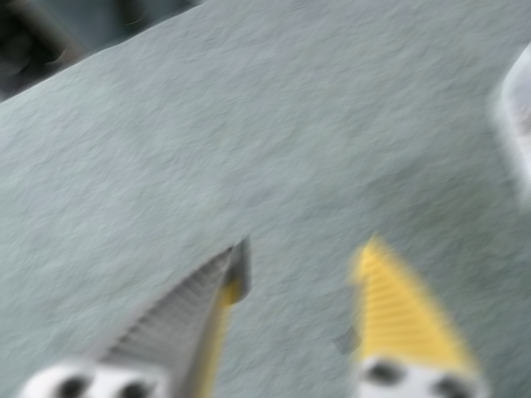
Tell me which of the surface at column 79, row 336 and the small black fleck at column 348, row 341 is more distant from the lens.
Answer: surface at column 79, row 336
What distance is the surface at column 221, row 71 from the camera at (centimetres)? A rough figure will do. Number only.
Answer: 38
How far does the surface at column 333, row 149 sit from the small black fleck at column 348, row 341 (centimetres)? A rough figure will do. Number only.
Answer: 15
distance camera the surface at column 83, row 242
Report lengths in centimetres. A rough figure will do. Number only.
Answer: 35
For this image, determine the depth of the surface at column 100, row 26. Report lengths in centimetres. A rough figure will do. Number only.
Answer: 94
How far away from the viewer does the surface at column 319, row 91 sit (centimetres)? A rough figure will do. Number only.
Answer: 35
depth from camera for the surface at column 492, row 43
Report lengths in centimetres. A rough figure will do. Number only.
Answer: 33
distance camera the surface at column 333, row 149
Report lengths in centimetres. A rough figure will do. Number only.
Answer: 32
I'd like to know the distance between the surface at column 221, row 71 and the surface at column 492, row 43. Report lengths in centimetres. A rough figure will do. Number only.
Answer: 25
